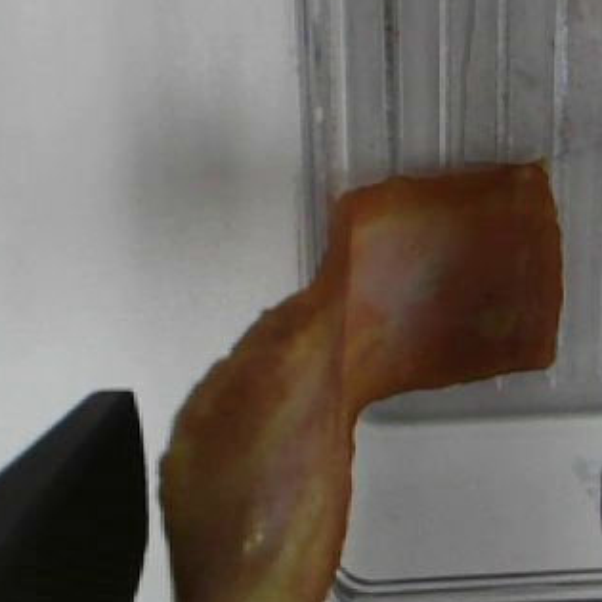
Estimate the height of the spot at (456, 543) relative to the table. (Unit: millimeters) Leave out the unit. 36
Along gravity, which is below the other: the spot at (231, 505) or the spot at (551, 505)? spot at (551, 505)
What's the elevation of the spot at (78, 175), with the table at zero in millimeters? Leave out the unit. 0
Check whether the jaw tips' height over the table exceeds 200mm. nope
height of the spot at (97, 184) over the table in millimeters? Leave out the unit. 0
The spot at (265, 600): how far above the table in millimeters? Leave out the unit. 81
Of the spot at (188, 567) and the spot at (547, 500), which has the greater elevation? spot at (188, 567)
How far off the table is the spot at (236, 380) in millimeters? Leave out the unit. 82
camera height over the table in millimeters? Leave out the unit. 178
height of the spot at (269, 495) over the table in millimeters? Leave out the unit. 79
